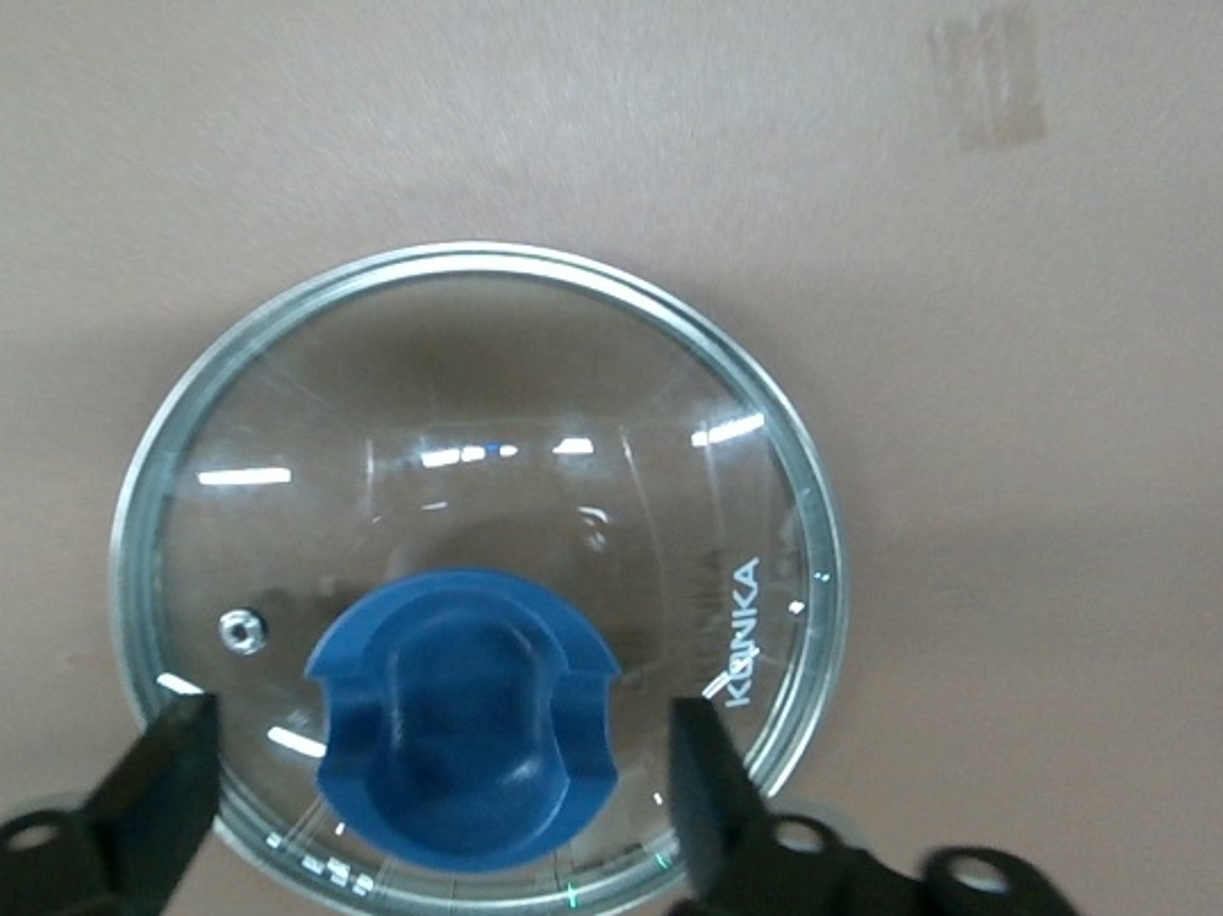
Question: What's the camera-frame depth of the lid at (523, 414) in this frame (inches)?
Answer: About 7.9 inches from the camera.

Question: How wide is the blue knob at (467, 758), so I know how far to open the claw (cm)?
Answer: The blue knob at (467, 758): about 5.3 centimetres.

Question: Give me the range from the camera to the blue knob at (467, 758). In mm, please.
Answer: Around 169 millimetres.

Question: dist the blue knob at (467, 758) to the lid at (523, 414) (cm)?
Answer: Best guess: 7.4 centimetres.

